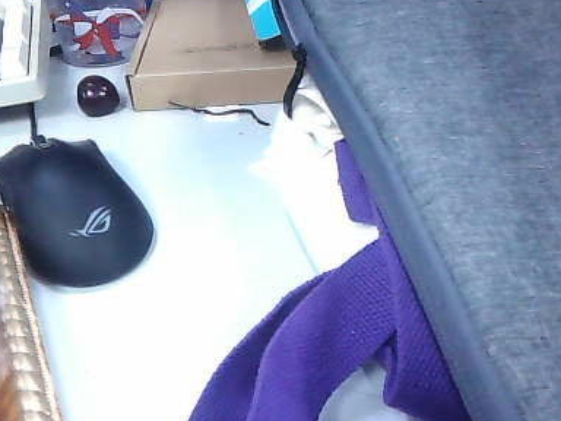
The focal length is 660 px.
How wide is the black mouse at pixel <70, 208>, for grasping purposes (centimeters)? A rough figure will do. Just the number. 6
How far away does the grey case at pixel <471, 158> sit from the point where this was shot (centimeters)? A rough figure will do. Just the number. 22
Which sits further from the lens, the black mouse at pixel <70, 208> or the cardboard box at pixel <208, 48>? cardboard box
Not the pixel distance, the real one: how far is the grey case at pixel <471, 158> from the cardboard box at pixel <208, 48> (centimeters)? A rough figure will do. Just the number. 28
